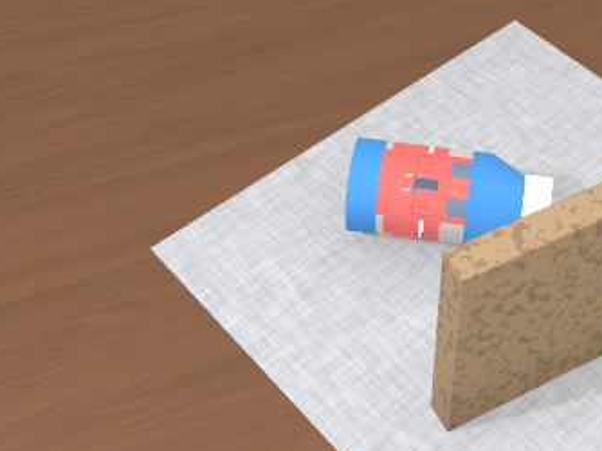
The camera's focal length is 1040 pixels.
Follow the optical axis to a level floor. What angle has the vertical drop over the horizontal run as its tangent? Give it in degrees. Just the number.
51

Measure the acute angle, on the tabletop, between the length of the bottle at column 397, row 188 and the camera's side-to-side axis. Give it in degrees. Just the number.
12

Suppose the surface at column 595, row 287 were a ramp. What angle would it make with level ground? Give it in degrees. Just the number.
90

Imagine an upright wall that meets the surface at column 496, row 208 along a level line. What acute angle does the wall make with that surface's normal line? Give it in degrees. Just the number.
55

